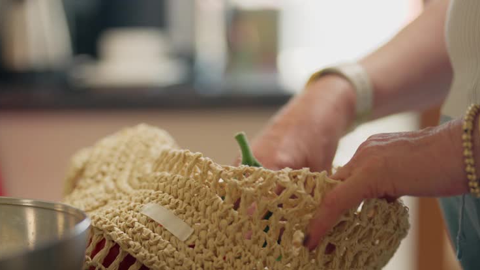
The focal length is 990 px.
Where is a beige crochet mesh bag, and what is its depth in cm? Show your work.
Pixel: (201, 248)
Endpoints: (87, 268), (404, 211)
Size in pixels = √((404 - 87)² + (268 - 211)²) = 322 px
True size ≈ 26.5 cm
Distance = focal length × true size / size in pixels = 990 × 26.5 / 322 = 81.5 cm
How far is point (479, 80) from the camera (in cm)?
100.2
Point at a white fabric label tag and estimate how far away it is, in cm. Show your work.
Pixel: (167, 220)
Endpoints: (144, 205), (190, 235)
Size in pixels = √((190 - 144)² + (235 - 205)²) = 55 px
True size ≈ 4.5 cm
Distance = focal length × true size / size in pixels = 990 × 4.5 / 55 = 81.0 cm
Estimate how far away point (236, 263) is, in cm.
80.4
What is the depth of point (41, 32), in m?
2.54
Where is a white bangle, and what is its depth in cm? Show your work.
Pixel: (357, 86)
Endpoints: (336, 64), (370, 113)
Size in pixels = √((370 - 336)² + (113 - 64)²) = 60 px
True size ≈ 6.8 cm
Distance = focal length × true size / size in pixels = 990 × 6.8 / 60 = 112.2 cm
